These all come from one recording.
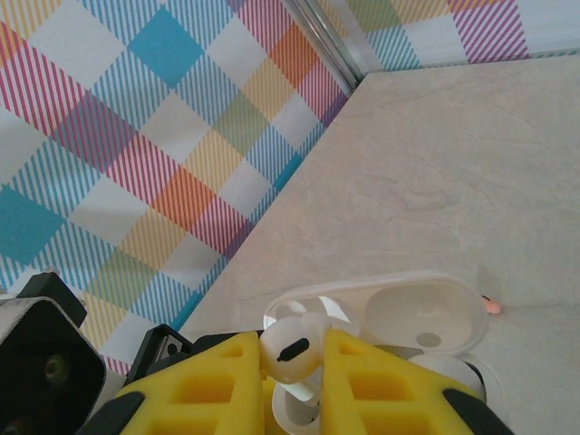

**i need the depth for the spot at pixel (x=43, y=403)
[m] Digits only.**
0.093

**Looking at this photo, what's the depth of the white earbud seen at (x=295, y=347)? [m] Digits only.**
0.085

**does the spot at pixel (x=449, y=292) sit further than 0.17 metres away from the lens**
no

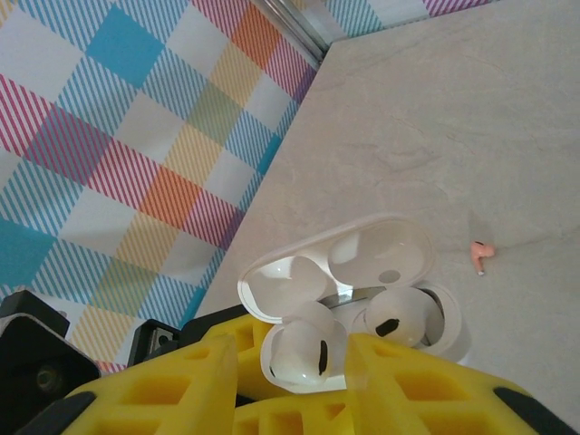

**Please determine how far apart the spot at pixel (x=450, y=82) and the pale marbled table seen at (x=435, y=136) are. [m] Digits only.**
0.084

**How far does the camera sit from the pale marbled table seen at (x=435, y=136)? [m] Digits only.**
0.449

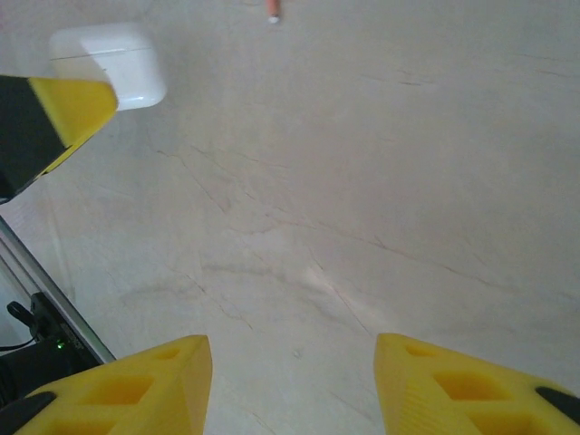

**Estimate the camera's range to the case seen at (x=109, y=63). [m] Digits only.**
0.188

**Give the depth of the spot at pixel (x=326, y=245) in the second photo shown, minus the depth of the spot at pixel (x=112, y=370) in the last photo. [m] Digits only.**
0.029

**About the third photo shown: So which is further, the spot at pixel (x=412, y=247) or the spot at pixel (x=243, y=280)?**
spot at pixel (x=243, y=280)

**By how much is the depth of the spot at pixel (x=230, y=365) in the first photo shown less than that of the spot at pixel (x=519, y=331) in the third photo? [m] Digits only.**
0.081

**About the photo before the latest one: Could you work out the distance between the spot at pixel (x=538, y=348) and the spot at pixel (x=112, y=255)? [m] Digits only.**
0.580

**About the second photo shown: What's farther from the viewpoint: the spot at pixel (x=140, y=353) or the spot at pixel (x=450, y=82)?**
spot at pixel (x=450, y=82)

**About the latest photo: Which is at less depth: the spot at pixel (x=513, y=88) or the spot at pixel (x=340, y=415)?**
spot at pixel (x=513, y=88)

